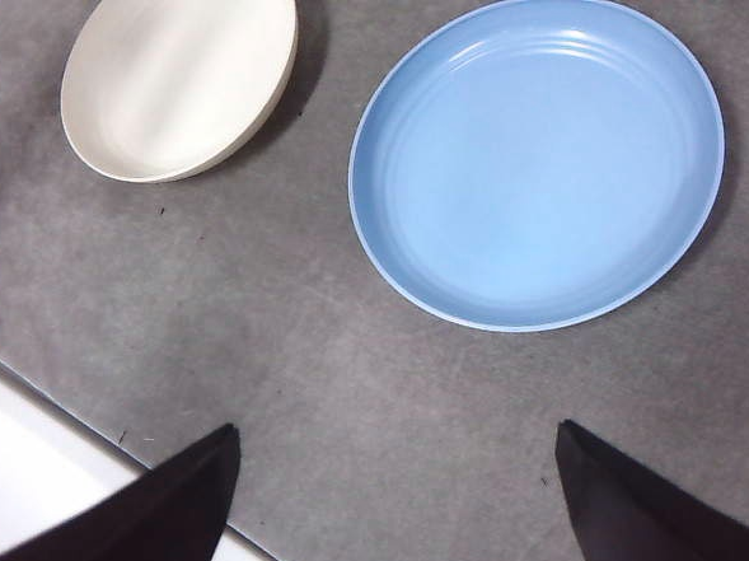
(1) How far should the hand move laterally to line up with the white plate near (172, 82), in cm? Use signs: + is right.
Solution: -17.0
(2) Looking at this frame, how far are the fingertips from the blue plate near (538, 152), in cm?
Solution: 25.5
(3) Based on the hand-eye camera, up or down to aim at the white plate near (172, 82)?
Solution: up
(4) How far ahead of your fingertips is the white plate near (172, 82), counting only the way the gripper faces, in cm?
Solution: 36.3
